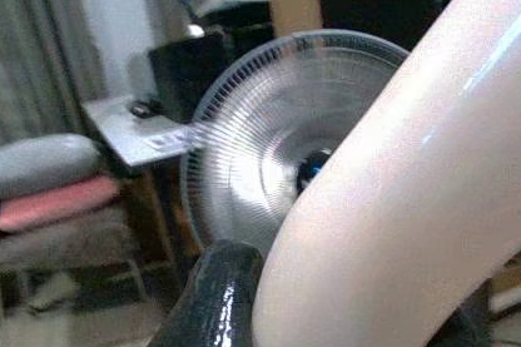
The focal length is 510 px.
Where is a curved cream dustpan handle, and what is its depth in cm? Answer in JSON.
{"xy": [450, 212], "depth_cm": 5.7}
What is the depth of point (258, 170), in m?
0.76
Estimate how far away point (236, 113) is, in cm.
76.3
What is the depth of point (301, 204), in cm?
6.6
